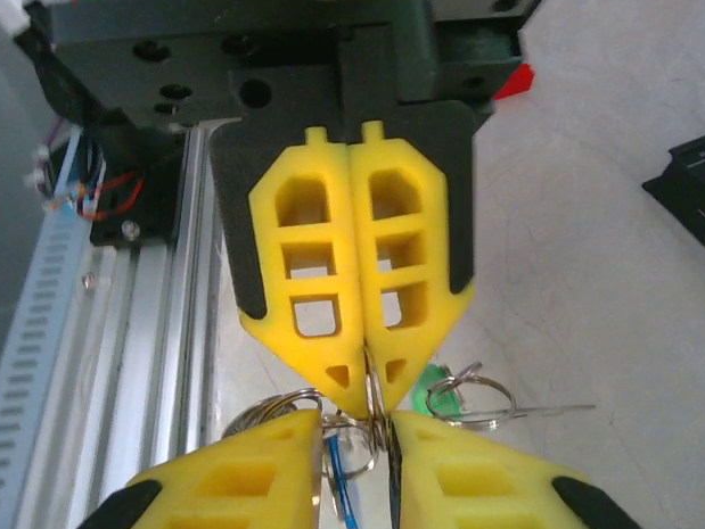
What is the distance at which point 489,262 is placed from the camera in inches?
13.55

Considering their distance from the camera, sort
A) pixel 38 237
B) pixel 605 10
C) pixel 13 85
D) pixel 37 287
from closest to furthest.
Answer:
pixel 37 287, pixel 38 237, pixel 13 85, pixel 605 10

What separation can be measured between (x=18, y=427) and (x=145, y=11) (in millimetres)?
319

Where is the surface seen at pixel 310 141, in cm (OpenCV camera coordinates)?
(-0.8, -2.4, 8.6)

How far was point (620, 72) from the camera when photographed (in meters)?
0.451

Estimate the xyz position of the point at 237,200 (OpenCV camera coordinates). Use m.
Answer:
(-0.022, -0.012, 0.087)

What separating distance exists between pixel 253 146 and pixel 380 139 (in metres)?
0.025

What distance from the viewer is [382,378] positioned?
0.097 metres

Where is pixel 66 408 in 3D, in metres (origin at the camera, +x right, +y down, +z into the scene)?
(-0.192, 0.097, 0.297)

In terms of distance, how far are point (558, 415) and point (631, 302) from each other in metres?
0.106

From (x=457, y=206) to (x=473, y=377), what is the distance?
0.226 meters

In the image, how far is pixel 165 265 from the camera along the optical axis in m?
0.353

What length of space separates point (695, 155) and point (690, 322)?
0.420 feet

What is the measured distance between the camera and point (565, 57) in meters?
0.466

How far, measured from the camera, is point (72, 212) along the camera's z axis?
1.245 ft

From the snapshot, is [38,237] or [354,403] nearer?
[354,403]

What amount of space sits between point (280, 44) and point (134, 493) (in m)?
0.080

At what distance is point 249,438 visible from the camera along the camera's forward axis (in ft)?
0.253

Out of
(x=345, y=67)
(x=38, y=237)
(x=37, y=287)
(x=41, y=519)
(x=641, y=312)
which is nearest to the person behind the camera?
(x=345, y=67)

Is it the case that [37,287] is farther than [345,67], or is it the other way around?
[37,287]

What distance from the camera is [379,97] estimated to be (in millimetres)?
86

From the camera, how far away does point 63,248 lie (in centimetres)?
36.1
